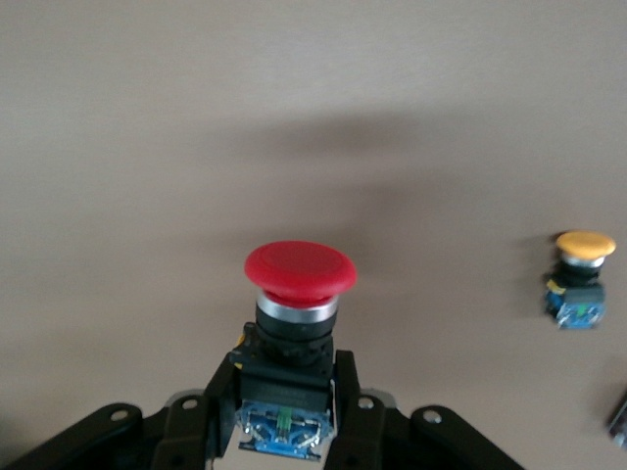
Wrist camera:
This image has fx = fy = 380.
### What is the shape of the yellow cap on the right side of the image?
Round and disc-like

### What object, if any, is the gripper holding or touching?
The gripper is holding a push button with a red mushroom-shaped cap.

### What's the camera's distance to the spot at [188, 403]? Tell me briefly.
Roughly 116 millimetres.

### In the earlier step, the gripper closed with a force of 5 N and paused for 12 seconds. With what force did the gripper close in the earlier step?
The gripper closed with a force of 5 N.

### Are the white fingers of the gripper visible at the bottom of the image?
The gripper's fingers are visible at the bottom of the image, but they are black rather than white.

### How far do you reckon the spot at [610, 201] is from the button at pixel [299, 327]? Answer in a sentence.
It comes to 318 millimetres.

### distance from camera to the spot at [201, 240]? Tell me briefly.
Roughly 352 millimetres from the viewpoint.

